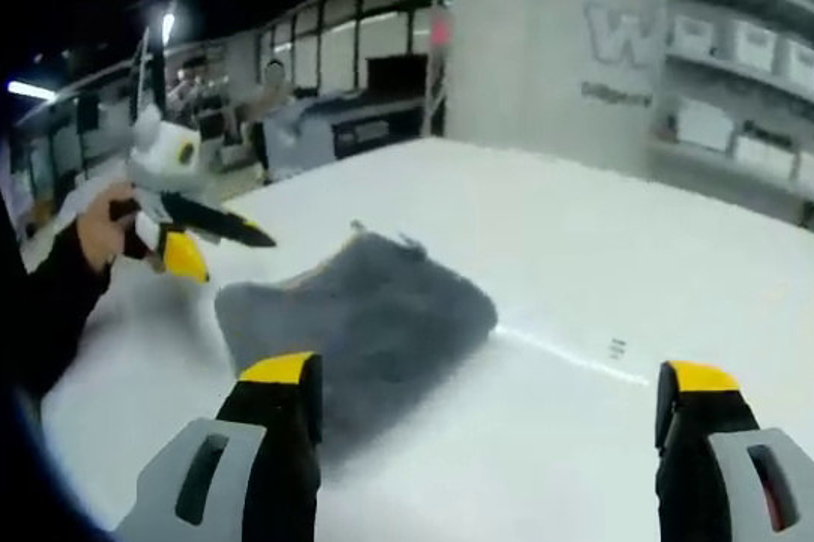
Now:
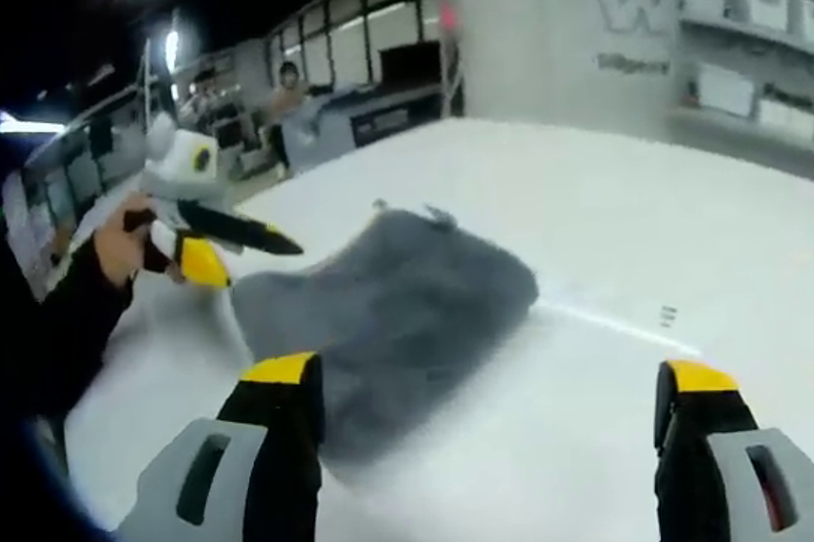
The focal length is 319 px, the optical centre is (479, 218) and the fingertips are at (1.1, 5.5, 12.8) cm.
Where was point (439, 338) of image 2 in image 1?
[406, 356]
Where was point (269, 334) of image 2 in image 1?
[251, 342]
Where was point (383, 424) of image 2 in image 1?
[350, 430]
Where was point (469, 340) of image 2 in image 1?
[432, 360]
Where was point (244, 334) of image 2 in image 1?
[226, 339]
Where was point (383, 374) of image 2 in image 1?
[353, 386]
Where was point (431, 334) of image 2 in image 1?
[399, 352]
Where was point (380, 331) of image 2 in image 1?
[353, 346]
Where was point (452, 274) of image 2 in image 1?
[421, 298]
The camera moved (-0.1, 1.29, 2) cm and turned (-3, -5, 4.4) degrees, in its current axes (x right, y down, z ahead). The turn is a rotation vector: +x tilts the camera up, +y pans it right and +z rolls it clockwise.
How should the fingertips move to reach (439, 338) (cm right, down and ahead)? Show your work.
In image 1: (406, 356)
Lens distortion: small
Without the rotation = (406, 356) rotated by (3, 5, -4.4) degrees = (446, 339)
Parallax in x = 446 − 439 = 7 px, too small to triangulate
Estimated depth ≈ 17.9 cm
Right of the camera ≈ -2.4 cm
Down from the camera ≈ 7.2 cm
From the fingertips = (right, down, depth) − fingertips = (-2.4, 7.2, 17.9) − (1.1, 5.5, 12.8) = (-3.5, 1.7, 5.1) cm
If I closed now, would that point be between the fingertips? no
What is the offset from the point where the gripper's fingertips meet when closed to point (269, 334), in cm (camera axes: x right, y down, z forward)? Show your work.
In image 1: (251, 342)
Lens distortion: too large to triangulate
Estimated depth ≈ 15.9 cm
Right of the camera ≈ -13.2 cm
Down from the camera ≈ 7.3 cm
From the fingertips = (right, down, depth) − fingertips = (-13.2, 7.3, 15.9) − (1.1, 5.5, 12.8) = (-14.3, 1.8, 3.1) cm
If I closed now, would that point be between the fingertips? no
